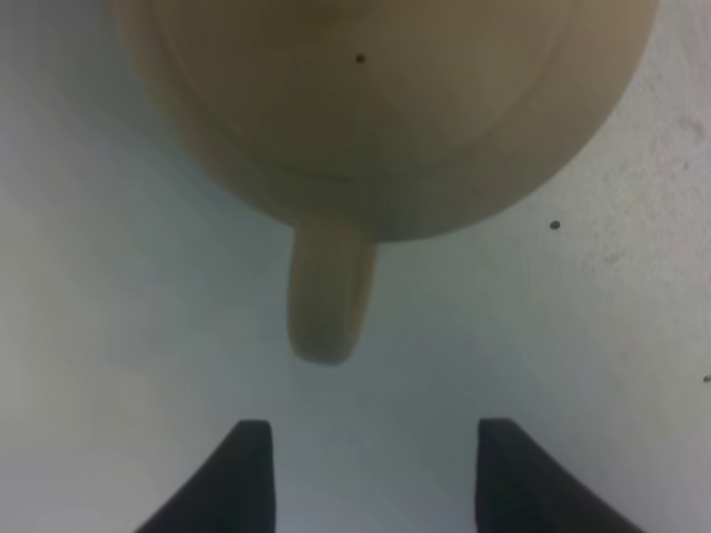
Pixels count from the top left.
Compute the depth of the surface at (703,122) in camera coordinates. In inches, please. 6.1 inches
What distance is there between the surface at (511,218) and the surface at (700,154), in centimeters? 4.5 centimeters
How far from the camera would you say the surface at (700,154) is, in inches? 6.3 inches
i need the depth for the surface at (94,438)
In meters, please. 0.221 meters
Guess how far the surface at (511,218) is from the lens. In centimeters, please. 17.1 centimeters
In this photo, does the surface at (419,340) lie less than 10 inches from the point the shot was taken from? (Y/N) Y
